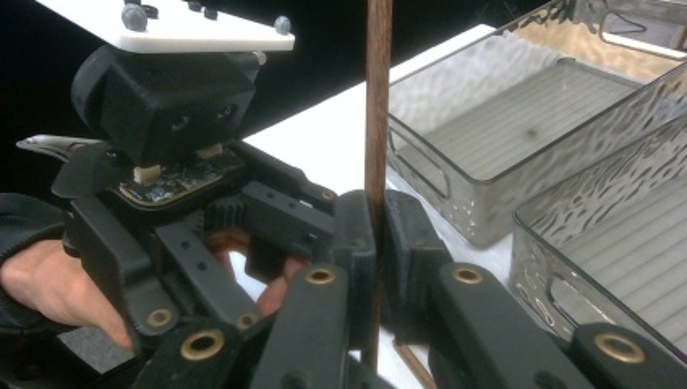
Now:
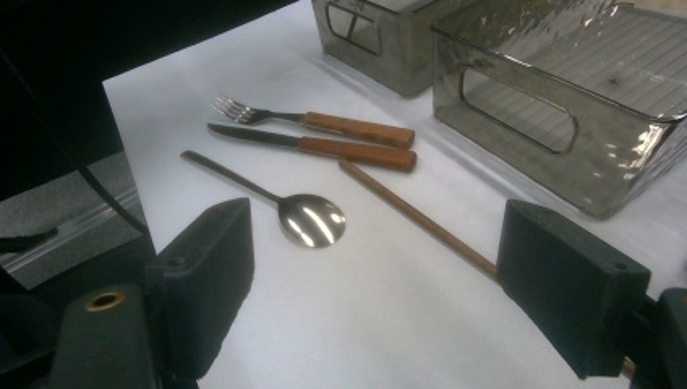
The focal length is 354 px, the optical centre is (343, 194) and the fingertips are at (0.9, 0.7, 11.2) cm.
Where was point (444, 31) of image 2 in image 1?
[530, 228]
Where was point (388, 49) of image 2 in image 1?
[457, 198]
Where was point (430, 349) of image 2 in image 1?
out of view
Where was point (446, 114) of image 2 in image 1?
[526, 292]
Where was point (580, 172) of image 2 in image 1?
out of view
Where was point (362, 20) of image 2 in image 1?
[428, 161]
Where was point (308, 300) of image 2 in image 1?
out of view
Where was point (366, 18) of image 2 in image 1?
[434, 163]
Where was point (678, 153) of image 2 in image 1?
out of view
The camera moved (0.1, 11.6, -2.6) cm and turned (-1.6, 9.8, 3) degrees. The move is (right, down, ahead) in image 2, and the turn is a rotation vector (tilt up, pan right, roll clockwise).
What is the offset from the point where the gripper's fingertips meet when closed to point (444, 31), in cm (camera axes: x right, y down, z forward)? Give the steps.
Match in image 1: (530, 228)
Lens distortion: small
Without the rotation = (530, 228) rotated by (1.6, -9.8, -3) degrees = (459, 208)
Disparity in y = 208 − 31 = 177 px
Pixels from centre = 208 − 194 = 14 px
Depth = (focal length × move down − pixels from centre × move ahead) / disparity = (354 × 11.6 − 14 × (-2.6)) / 177 = (4106.4 − (-36.4)) / 177 = 4142.8 / 177 = 23.4 cm
Right of the camera ≈ 6.8 cm
Down from the camera ≈ -10.9 cm
Offset = (right, down, depth) − fingertips = (6.8, -10.9, 23.4) − (0.9, 0.7, 11.2) = (5.9, -11.6, 12.2) cm
If I closed now, would that point be between the fingertips? no
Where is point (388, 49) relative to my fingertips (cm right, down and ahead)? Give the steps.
Match in image 1: (457, 198)
Lens distortion: small
Without the rotation = (457, 198) rotated by (1.6, -9.8, -3) degrees = (393, 184)
Disparity in y = 184 − 49 = 135 px
Pixels from centre = 184 − 194 = -10 px
Depth = (focal length × move down − pixels from centre × move ahead) / disparity = (354 × 11.6 − (-10) × (-2.6)) / 135 = (4106.4 − 26) / 135 = 4080.4 / 135 = 30.2 cm
Right of the camera = (x − centre x) × depth / focal length = (388 − 343) × 30.2 / 354 = 3.8 cm
Down from the camera = (y − centre y) × depth / focal length = (49 − 194) × 30.2 / 354 = -12.4 cm
Offset = (right, down, depth) − fingertips = (3.8, -12.4, 30.2) − (0.9, 0.7, 11.2) = (2.9, -13.1, 19.0) cm
If I closed now, would that point be between the fingertips? no
